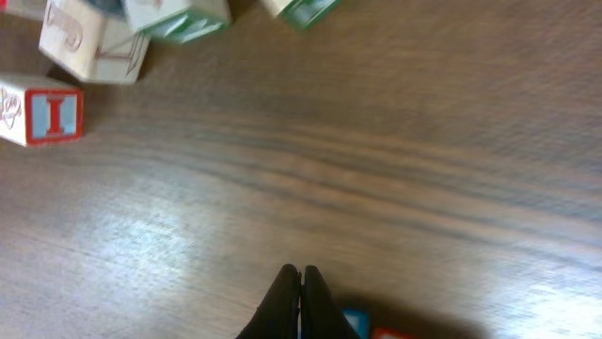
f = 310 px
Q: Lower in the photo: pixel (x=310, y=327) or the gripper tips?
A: Pixel (x=310, y=327).
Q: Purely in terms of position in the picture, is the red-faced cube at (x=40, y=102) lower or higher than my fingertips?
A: Higher.
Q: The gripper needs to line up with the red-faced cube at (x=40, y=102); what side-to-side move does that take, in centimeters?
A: Left 13.0 centimeters.
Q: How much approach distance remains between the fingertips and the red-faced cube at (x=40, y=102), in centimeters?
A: 8.0 centimeters.
